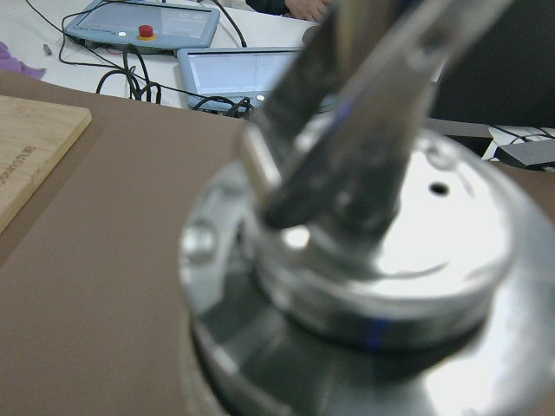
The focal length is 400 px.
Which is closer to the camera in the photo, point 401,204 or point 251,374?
point 251,374

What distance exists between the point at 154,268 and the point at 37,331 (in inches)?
3.73

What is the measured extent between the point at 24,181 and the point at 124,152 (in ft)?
0.34

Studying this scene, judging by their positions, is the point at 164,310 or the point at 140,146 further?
the point at 140,146

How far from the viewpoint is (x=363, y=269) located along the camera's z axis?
11.9 centimetres

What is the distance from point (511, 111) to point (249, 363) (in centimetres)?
53.9

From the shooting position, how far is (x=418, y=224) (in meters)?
0.13

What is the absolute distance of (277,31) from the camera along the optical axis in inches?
39.05

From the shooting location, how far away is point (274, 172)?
0.404 ft

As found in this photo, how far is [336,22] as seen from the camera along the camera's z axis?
0.10 metres

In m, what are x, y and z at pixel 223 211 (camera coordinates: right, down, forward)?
(-0.021, 0.002, 0.153)

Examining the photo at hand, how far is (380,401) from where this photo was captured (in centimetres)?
10.8

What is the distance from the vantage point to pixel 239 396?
113mm

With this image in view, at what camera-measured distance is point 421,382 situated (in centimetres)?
11.1

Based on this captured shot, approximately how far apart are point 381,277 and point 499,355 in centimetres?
4.1

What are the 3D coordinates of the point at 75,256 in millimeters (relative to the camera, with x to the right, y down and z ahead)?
(-173, 42, 342)

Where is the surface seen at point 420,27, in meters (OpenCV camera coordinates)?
(0.031, -0.040, 0.088)

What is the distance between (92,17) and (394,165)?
96.8 centimetres

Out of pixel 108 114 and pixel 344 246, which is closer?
pixel 344 246

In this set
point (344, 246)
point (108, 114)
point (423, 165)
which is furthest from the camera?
point (108, 114)

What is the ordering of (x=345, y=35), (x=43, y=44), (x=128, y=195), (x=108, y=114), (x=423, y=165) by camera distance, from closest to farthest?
(x=345, y=35), (x=423, y=165), (x=128, y=195), (x=108, y=114), (x=43, y=44)

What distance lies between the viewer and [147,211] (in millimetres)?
388
